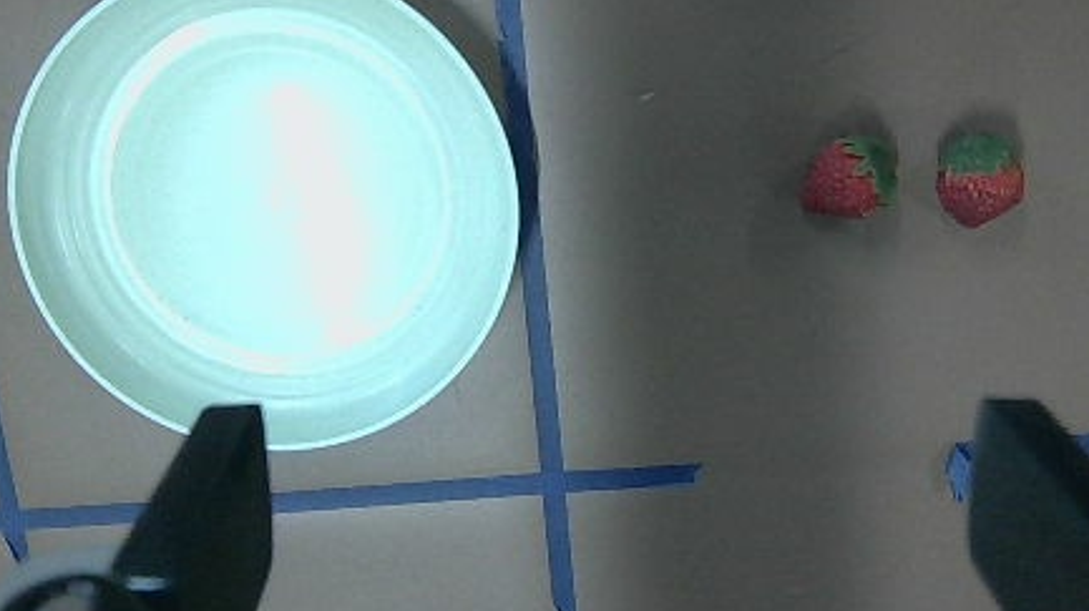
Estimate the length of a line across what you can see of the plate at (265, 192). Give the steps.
Actual span: about 19.4 cm
Edges: (11, 148), (514, 249)
Span in pixels = sqrt((514 - 11)^2 + (249 - 148)^2) = 513 px
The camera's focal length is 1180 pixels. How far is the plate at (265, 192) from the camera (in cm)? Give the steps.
Distance from the camera = focal length * actual span / span in pixels = 1180 * 19.4 / 513 = 44.6 cm
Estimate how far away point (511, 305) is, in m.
0.478
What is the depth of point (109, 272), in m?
0.468
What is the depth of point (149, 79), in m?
0.450
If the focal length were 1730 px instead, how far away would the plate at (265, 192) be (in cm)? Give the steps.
Distance from the camera = focal length * actual span / span in pixels = 1730 * 19.4 / 513 = 65.4 cm
